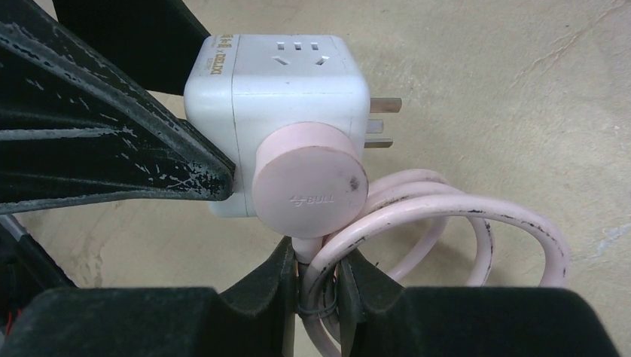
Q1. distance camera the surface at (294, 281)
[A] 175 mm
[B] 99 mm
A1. B

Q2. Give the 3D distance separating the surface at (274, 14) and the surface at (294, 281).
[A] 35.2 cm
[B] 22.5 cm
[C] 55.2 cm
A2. B

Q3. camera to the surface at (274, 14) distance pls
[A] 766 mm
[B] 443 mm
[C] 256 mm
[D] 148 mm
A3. C

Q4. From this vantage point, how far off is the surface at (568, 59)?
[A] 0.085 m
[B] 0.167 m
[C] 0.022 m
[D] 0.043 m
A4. B

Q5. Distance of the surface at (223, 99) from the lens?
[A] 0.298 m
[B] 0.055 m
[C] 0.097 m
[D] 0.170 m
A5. C

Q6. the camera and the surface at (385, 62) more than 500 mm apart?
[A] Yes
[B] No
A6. B

